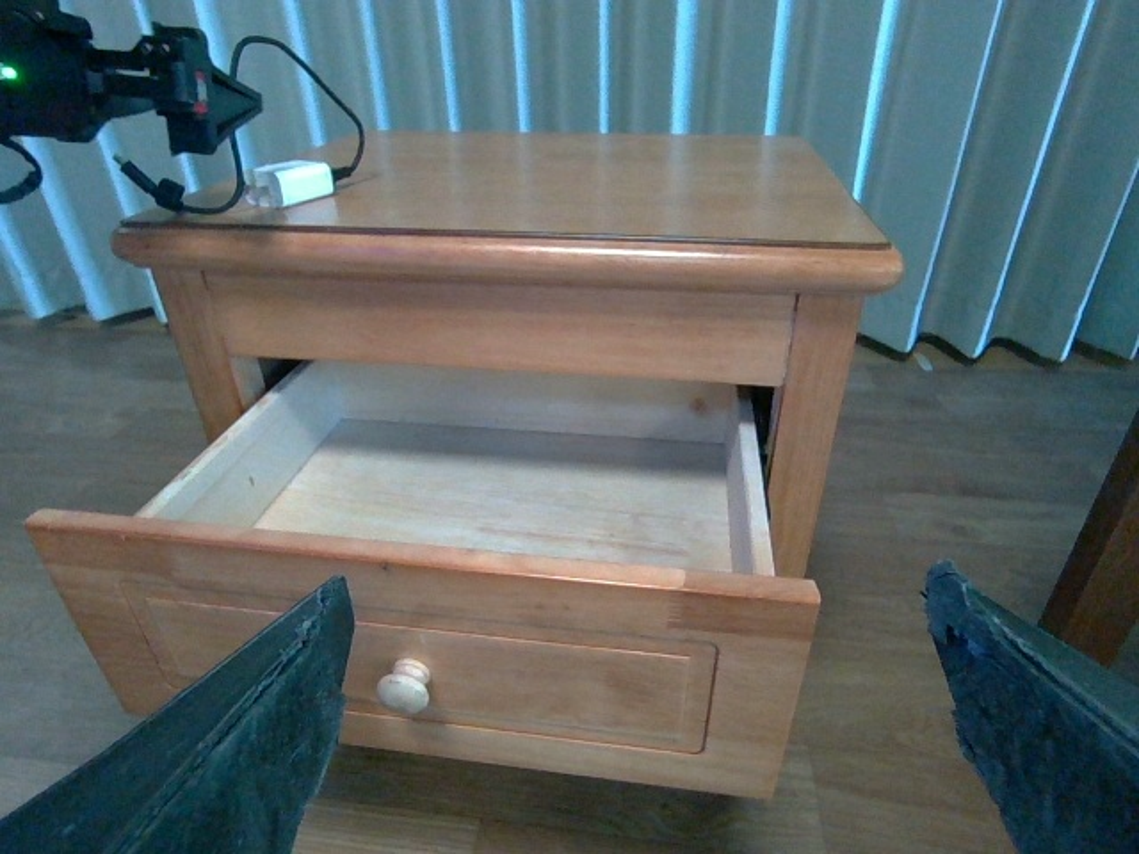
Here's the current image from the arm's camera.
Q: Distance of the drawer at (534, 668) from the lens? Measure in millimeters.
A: Maybe 331 mm.
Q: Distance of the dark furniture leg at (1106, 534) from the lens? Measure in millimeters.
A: Maybe 564 mm.
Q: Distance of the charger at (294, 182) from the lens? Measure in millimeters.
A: Maybe 473 mm.
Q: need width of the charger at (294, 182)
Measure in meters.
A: Probably around 0.029 m.
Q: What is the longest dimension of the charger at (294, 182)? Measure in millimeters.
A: close to 57 mm
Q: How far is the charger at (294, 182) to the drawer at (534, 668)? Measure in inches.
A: My estimate is 14.0 in.
